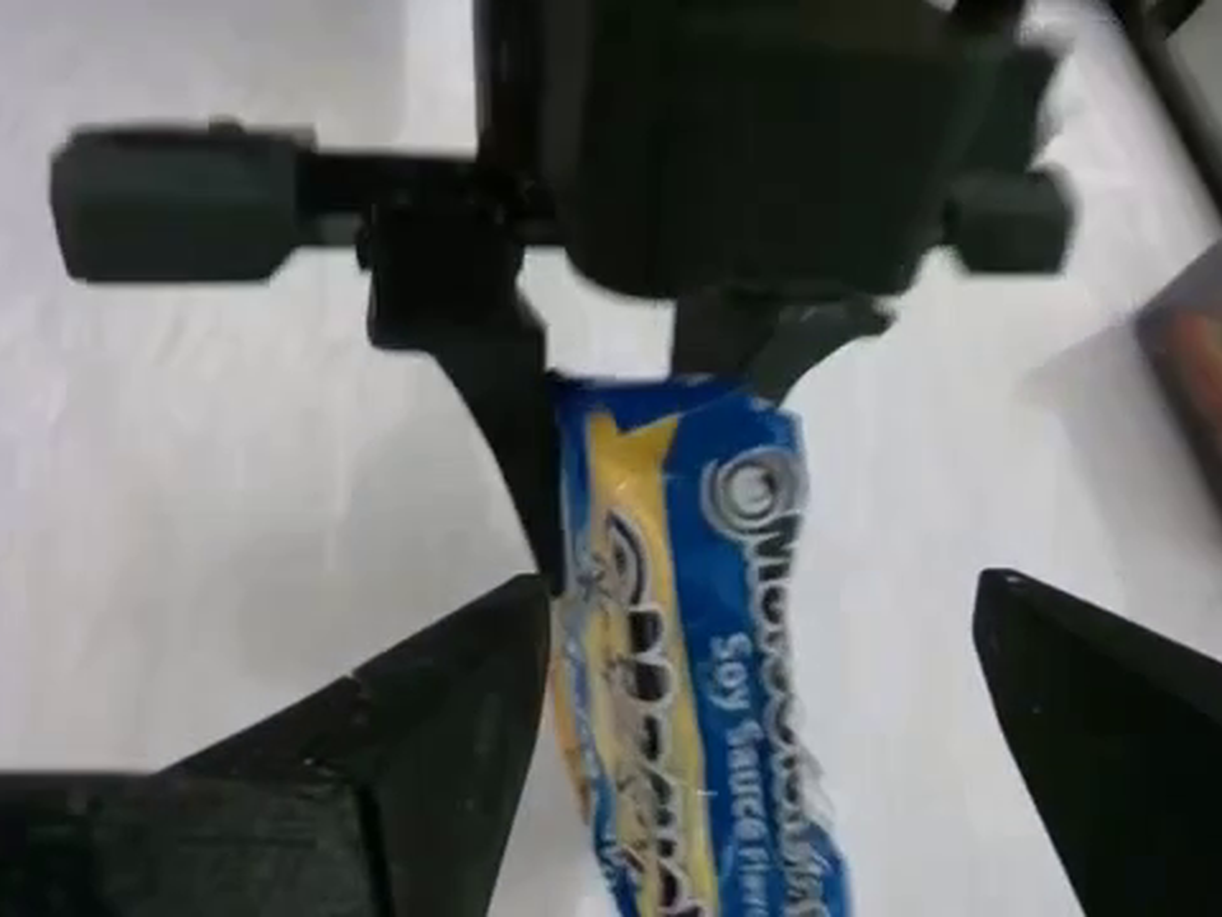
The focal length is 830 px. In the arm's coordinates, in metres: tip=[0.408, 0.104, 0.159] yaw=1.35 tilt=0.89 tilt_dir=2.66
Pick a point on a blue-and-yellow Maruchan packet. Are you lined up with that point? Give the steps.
Blue-and-yellow Maruchan packet: pixel (686, 482)
Spot straight below the gripper: (714, 640)
Error right in the image ≈ -0.008 m
Error up in the image ≈ 0.019 m
Image right, in the arm's axes = (cos(yaw), sin(yaw)) = (cos(1.35), sin(1.35)) = (0.219, 0.976)
Image up, in the arm's axes = (-sin(yaw), cos(yaw)) = (-0.976, 0.219)
Move = error right · image right + error up · image up = -0.008 · (0.219, 0.976) + 0.019 · (-0.976, 0.219) = (-0.020, -0.004) m
Target = tip + move = (0.408, 0.104) + (-0.020, -0.004) = (0.388, 0.100) m
Distance to move = √((-0.020)² + (-0.004)²) = 0.02040 m
Lined up (within 0.02 m)? 0.02040 ≥ 0.02, so no
